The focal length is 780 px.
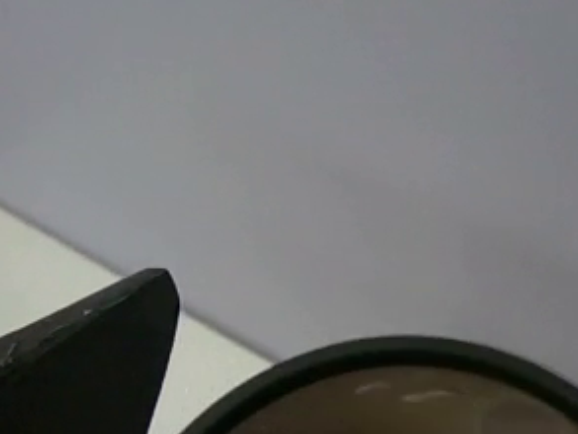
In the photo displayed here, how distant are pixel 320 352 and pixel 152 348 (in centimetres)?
15.8

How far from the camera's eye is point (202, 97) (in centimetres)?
43.8

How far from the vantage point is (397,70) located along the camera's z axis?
332 millimetres

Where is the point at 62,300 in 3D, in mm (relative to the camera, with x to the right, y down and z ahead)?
(-174, 65, 645)

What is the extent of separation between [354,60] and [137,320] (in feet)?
0.758

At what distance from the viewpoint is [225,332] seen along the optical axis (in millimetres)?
607

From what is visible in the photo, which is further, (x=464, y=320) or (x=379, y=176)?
(x=464, y=320)

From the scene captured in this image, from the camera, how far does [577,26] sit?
10.28 inches

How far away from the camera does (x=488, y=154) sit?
327 millimetres

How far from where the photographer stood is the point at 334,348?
0.973 ft

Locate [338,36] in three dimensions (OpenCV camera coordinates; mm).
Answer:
(22, -80, 342)

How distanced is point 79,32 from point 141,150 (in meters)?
0.083

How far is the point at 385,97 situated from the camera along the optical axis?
0.347 m

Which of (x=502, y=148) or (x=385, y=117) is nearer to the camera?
(x=502, y=148)

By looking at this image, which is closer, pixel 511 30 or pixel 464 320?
pixel 511 30

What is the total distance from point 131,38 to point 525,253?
0.814ft

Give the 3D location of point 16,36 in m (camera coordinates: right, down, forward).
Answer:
(-0.173, -0.117, 0.531)

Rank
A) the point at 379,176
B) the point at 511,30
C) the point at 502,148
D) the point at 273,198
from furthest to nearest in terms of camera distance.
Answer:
the point at 273,198
the point at 379,176
the point at 502,148
the point at 511,30

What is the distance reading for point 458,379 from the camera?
288mm

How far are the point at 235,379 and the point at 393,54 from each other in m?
0.324

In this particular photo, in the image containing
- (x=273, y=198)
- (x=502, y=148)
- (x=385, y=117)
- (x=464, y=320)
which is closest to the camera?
(x=502, y=148)

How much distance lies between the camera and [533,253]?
1.137 feet

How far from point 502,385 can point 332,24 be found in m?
0.170
